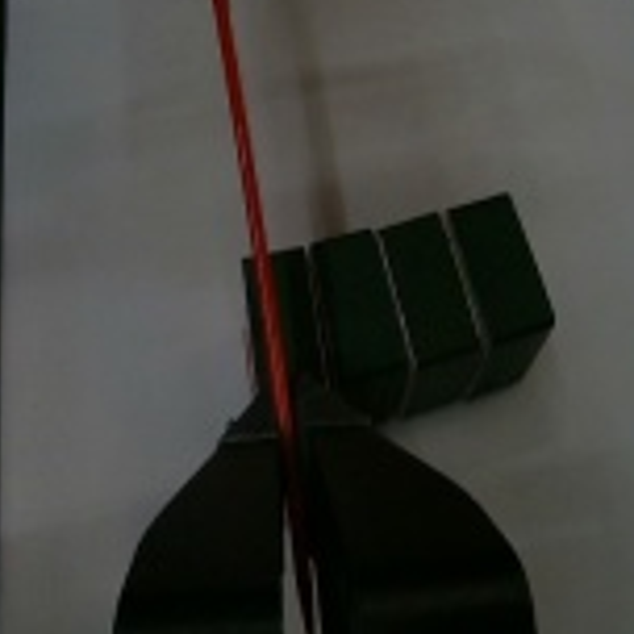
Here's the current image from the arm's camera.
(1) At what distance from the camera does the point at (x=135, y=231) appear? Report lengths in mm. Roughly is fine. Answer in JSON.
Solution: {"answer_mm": 222}
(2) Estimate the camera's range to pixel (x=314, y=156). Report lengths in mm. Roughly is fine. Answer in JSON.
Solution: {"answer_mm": 233}
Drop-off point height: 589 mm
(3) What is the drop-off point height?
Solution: The drop-off point height is 589 mm.
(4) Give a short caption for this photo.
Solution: A dark gripper reaches toward a row of dark blocky pieces on a pale surface.
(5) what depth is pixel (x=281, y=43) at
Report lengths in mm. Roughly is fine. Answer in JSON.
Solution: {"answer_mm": 252}
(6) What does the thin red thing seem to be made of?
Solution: It looks like a twisted cord or cable, though the exact material is hard to tell.
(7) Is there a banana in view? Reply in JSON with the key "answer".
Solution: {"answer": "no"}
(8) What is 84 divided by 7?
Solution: 84 divided by 7 is 12.
